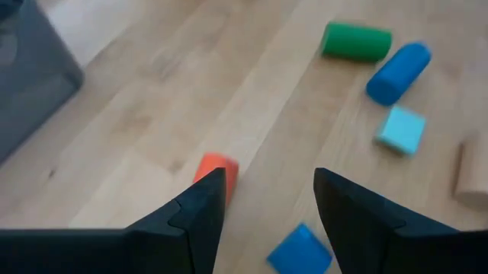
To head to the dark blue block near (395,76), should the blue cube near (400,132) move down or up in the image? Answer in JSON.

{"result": "up"}

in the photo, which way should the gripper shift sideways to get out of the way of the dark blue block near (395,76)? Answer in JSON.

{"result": "left"}

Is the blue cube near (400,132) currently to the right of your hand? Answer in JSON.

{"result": true}

